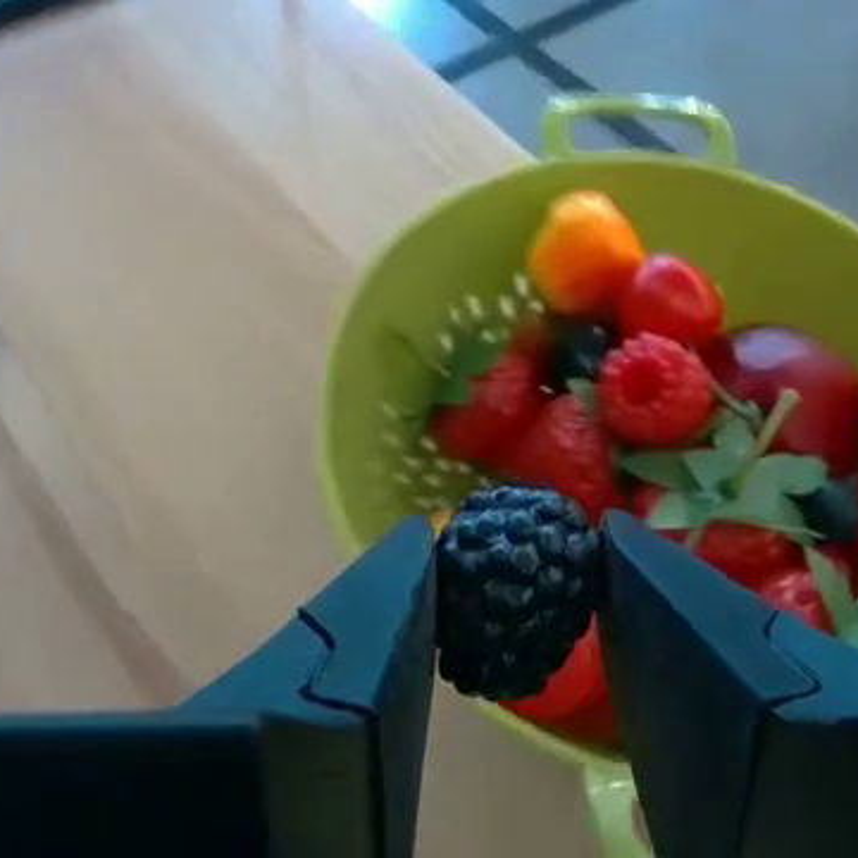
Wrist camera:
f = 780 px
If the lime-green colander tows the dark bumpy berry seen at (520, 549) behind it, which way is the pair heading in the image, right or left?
right
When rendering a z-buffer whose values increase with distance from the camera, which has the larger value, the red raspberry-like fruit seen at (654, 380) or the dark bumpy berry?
the red raspberry-like fruit
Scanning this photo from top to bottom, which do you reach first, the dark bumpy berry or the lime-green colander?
the lime-green colander
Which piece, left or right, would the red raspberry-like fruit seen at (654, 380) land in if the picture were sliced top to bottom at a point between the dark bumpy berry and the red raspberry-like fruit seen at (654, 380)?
right
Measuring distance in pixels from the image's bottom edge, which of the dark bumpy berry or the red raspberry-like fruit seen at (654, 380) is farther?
the red raspberry-like fruit
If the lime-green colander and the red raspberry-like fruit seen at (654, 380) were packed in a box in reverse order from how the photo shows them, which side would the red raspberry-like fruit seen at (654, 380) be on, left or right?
right
